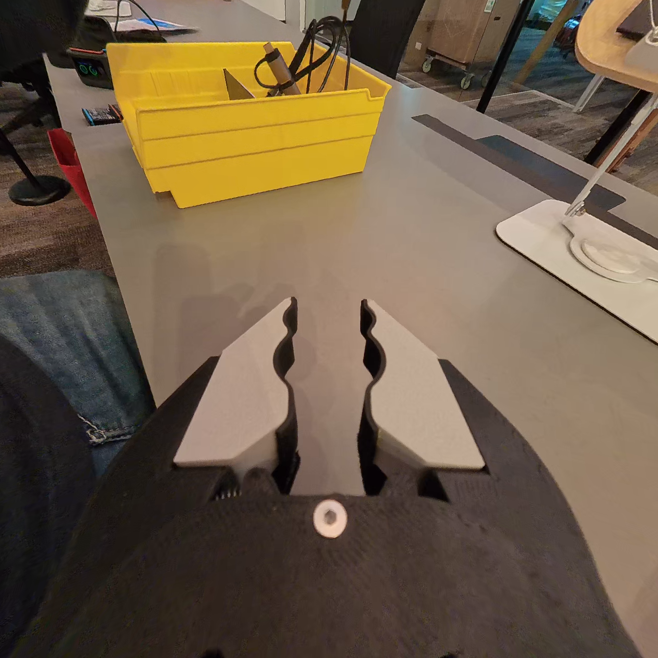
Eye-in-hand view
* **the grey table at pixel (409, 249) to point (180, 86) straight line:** 39.4 cm
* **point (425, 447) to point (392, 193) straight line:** 39.8 cm
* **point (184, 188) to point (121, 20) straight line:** 108.1 cm
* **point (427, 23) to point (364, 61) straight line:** 326.4 cm
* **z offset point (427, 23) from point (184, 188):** 276.0 cm
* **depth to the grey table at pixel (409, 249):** 32.2 cm
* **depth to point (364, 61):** 105.0 cm
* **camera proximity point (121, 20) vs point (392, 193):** point (392, 193)
